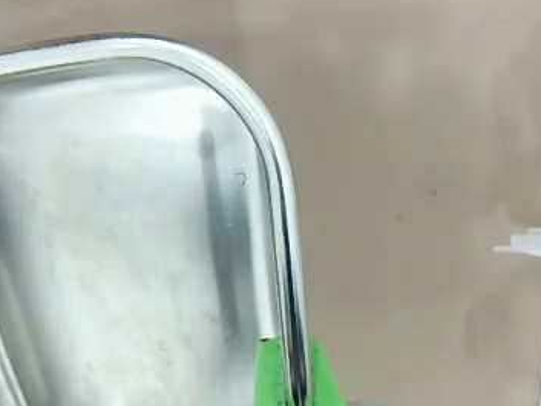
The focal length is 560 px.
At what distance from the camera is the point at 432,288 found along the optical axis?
1.112 ft

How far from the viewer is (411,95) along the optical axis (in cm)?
31.5

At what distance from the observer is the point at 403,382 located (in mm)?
356

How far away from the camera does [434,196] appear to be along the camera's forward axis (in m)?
0.326

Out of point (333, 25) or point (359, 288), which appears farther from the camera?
point (359, 288)

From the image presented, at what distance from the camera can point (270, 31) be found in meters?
0.317

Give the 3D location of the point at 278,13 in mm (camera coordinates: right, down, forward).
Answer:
(4, -111, 314)

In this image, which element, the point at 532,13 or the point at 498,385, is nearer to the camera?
the point at 532,13

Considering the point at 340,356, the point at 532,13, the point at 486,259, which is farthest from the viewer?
the point at 340,356

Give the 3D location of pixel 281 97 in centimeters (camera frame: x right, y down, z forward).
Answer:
(0.6, -6.2, 32.5)

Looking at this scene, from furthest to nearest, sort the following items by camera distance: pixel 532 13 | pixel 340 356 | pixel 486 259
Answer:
pixel 340 356 → pixel 486 259 → pixel 532 13

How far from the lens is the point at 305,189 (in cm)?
33.5

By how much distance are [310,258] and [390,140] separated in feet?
0.287

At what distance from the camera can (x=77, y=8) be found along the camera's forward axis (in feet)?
1.074

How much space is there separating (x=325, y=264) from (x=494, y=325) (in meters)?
0.120

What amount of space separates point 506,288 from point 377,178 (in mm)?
111

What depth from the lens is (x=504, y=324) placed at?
338 mm

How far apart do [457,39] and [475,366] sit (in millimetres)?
213

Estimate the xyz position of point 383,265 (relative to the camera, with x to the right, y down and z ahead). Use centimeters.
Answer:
(7.0, 3.9, 34.0)

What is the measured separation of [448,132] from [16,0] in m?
0.290

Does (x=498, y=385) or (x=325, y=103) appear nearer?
(x=325, y=103)

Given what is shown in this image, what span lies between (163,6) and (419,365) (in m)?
0.282

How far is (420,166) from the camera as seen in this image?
323mm
